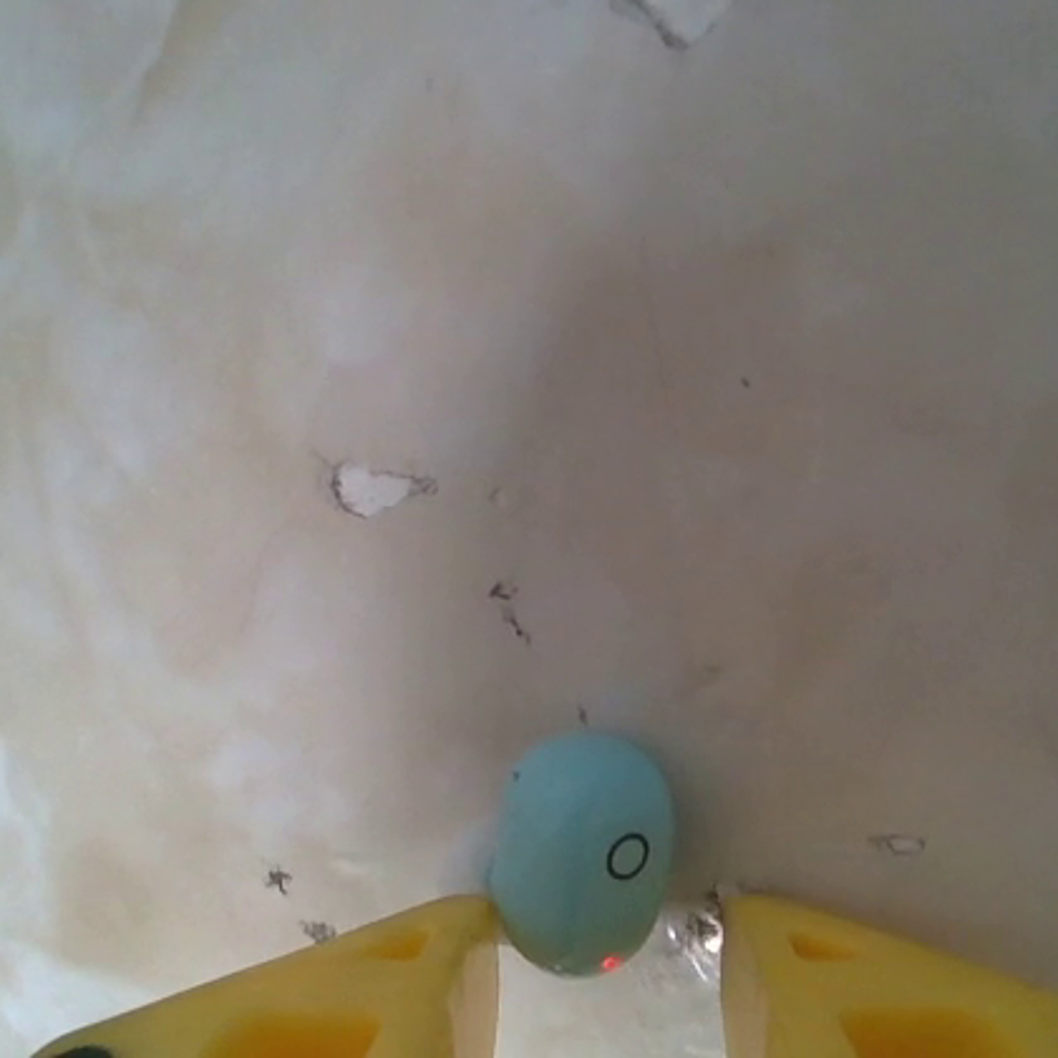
What's the blue earbud's width (centimetres)? Answer: 1.7 centimeters wide.
Give me the range from the camera to the blue earbud. (Unit: centimetres) Answer: Close to 8.7 centimeters.
